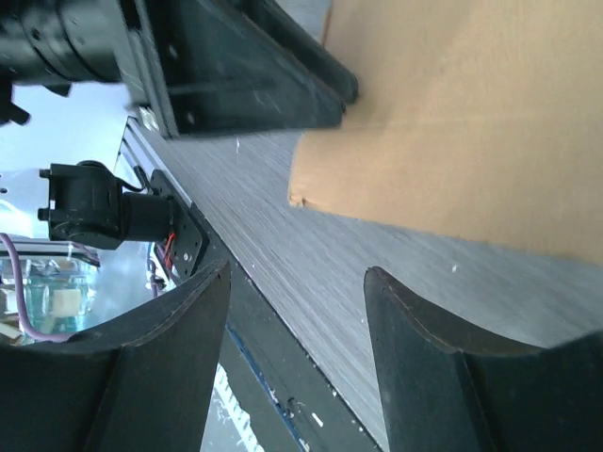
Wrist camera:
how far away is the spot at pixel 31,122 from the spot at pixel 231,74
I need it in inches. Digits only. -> 23.8
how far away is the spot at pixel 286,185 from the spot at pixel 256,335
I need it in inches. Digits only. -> 5.7
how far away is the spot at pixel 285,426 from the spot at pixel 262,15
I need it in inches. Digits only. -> 11.8
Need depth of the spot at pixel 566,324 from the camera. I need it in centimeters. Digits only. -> 17.2
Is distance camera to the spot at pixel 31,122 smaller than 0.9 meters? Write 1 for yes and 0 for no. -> 1
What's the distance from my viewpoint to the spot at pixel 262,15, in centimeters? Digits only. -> 19.3
